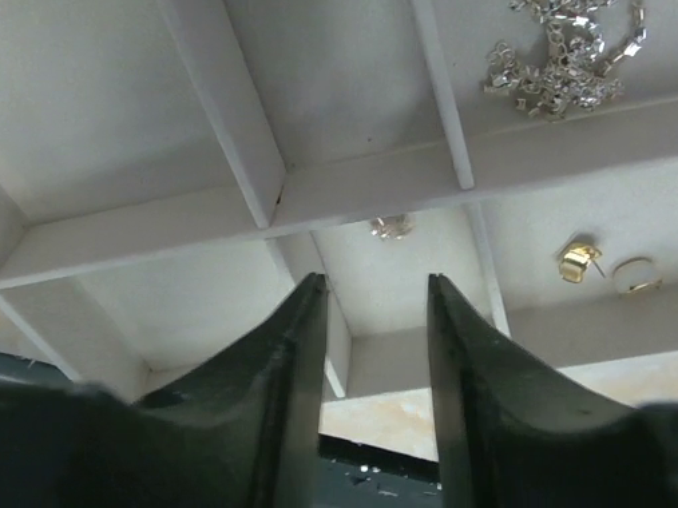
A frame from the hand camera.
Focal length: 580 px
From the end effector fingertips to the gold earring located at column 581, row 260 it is 8 centimetres.
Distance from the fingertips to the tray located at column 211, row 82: 6 centimetres.
